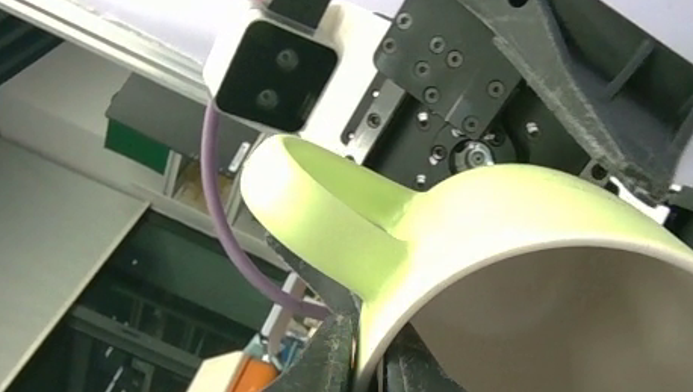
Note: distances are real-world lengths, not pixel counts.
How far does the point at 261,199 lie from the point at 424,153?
0.136 meters

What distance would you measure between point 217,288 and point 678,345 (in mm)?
4092

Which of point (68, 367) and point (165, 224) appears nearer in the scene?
point (68, 367)

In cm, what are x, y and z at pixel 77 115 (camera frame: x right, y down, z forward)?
(-151.8, -44.7, 384.3)

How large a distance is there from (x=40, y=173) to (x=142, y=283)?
2.902 feet

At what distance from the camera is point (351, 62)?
266mm

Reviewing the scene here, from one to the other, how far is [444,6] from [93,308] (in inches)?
154.98

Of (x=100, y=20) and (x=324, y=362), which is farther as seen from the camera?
(x=100, y=20)

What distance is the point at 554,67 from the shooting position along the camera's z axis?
175 millimetres

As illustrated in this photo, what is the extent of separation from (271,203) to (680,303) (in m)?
0.088

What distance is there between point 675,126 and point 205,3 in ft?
2.201

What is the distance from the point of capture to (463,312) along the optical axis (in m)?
0.171

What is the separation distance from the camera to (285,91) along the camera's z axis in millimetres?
267

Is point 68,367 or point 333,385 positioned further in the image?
point 68,367

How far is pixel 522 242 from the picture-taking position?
0.103m

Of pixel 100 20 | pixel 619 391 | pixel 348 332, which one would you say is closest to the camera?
pixel 348 332

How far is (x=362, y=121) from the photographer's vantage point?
0.259 metres

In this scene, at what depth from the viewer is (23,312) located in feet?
11.446

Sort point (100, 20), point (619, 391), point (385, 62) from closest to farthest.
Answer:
point (619, 391), point (385, 62), point (100, 20)

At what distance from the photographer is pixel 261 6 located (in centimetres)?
25.7

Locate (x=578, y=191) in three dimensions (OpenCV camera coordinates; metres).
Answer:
(0.046, -0.001, 0.128)

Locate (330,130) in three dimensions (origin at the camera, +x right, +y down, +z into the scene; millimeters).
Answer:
(-6, -26, 274)

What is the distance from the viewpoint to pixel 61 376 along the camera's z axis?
3553mm
